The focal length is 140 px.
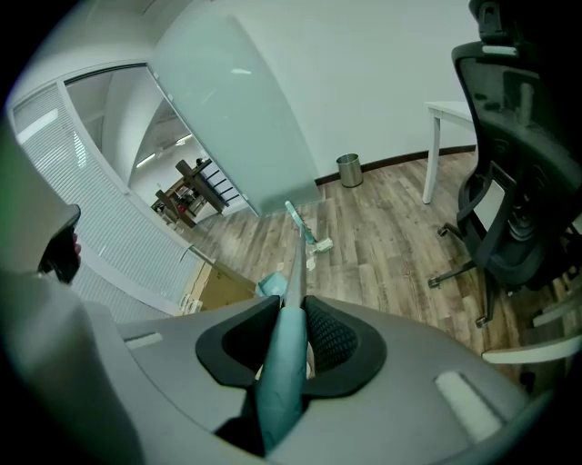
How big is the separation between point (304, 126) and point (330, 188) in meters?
0.729

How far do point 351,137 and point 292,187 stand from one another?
0.816m

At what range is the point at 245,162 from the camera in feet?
4.088

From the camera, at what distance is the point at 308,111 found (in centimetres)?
104.8

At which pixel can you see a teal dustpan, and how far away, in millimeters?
(271, 286), 1026 millimeters

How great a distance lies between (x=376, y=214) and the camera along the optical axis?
102.3 cm

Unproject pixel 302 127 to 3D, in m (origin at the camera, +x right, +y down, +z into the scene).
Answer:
(0.082, -1.027, 1.178)

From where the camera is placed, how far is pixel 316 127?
45.69 inches

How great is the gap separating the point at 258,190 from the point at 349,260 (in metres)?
1.187

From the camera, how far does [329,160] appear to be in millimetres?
1414

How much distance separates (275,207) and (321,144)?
881 mm

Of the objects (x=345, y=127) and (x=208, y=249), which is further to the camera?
(x=208, y=249)

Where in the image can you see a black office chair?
[514,183]

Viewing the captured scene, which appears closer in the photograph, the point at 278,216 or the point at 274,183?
the point at 274,183

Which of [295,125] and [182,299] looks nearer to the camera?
[182,299]

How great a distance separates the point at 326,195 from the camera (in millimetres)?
1473

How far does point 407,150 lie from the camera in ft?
3.748

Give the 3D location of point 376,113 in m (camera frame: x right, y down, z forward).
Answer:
(0.795, -1.119, 0.953)

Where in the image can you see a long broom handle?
[280, 368]

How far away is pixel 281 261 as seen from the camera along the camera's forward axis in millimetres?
1160
